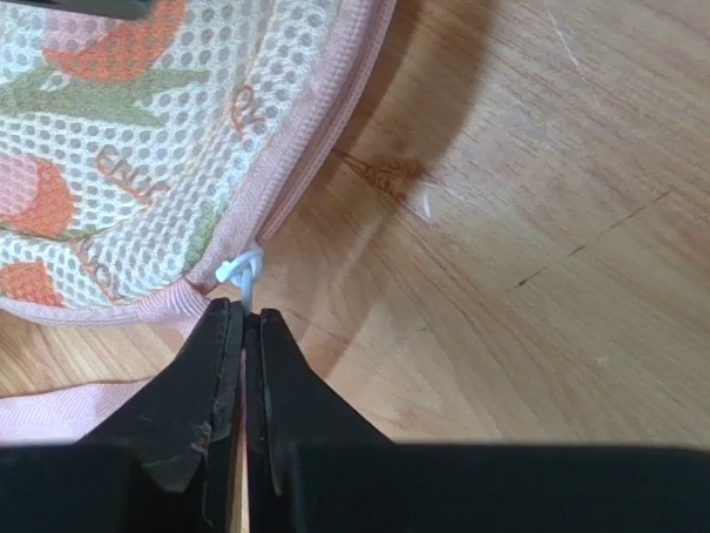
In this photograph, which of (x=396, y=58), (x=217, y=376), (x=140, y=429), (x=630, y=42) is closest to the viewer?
(x=140, y=429)

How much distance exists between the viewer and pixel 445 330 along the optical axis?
158 millimetres

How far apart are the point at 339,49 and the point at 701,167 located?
0.06 metres

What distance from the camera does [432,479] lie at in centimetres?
3.5

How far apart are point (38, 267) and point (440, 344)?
0.290 feet

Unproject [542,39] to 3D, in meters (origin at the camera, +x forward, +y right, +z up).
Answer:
(0.135, 0.032, 0.039)

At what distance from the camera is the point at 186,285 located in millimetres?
146

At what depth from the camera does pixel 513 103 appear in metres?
0.14

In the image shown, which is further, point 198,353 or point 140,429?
point 198,353

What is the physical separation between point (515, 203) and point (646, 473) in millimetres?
112

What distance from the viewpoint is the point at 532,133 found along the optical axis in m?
0.14

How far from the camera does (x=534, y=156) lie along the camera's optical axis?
14.1 cm

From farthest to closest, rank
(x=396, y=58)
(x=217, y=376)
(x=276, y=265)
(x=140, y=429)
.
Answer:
(x=276, y=265)
(x=396, y=58)
(x=217, y=376)
(x=140, y=429)

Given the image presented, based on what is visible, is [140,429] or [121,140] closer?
[140,429]

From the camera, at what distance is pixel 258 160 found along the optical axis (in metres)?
0.13

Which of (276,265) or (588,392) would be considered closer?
(588,392)

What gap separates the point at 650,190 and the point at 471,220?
0.105 ft

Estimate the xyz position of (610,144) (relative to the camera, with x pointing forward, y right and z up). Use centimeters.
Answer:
(13.4, 4.3, 2.1)

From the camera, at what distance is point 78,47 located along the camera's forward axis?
0.14m

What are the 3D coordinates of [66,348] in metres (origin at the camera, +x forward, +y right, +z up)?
(0.226, -0.090, -0.025)

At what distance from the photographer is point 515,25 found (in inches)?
5.36

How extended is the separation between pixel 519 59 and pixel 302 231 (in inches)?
2.36
